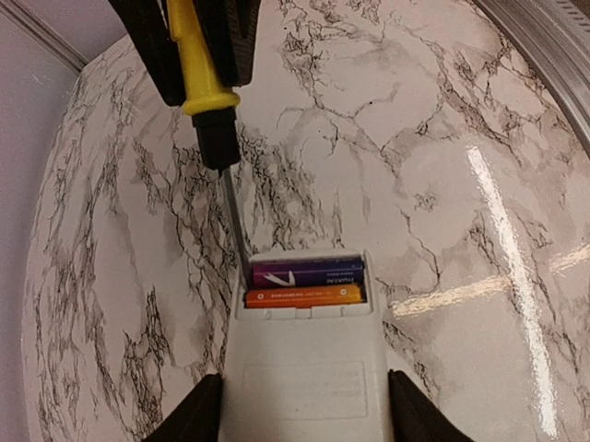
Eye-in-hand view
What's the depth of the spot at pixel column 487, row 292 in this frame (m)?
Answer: 0.170 m.
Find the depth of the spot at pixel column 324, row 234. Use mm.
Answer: The camera is 220 mm from the spot at pixel column 324, row 234.
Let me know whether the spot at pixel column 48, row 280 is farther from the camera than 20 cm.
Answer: Yes.
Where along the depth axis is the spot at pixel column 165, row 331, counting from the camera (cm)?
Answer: Estimated at 23.8 cm.
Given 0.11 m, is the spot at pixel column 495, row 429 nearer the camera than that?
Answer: No.
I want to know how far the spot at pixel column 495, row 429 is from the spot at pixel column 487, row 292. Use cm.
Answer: Looks like 9.0 cm.
